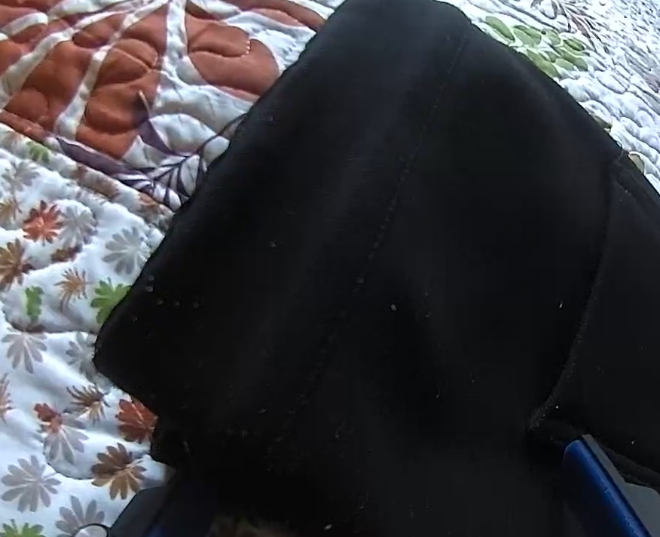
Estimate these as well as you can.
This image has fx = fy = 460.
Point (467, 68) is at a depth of 0.114 m.
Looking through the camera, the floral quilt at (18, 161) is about 0.120 m away.
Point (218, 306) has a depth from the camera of 0.083 m.
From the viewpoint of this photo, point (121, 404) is 0.103 m away.
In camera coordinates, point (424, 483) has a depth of 0.093 m.
